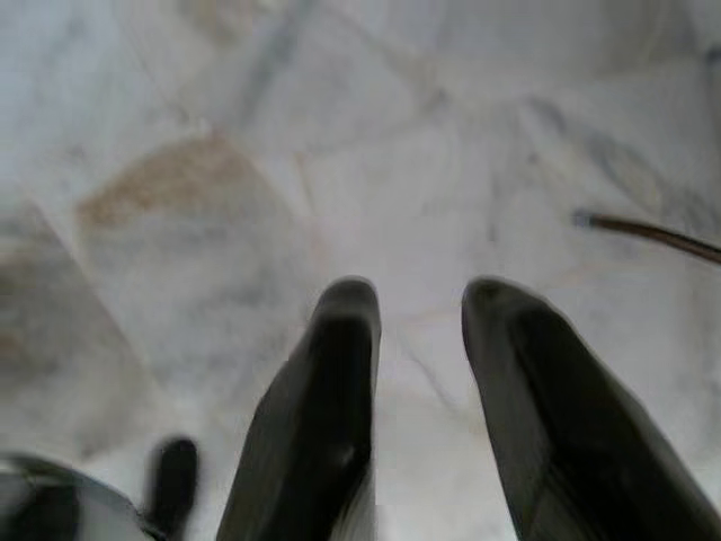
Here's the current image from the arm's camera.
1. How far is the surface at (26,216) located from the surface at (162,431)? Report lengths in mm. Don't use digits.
four hundred twenty millimetres
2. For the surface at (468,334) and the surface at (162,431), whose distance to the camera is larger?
the surface at (162,431)
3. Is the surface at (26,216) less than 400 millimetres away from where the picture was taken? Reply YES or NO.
NO
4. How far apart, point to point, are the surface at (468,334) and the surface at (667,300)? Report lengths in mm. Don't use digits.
eight hundred thirty-nine millimetres
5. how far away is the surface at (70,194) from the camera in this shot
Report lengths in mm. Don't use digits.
seven hundred forty-seven millimetres
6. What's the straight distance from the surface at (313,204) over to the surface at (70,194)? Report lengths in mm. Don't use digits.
four hundred five millimetres
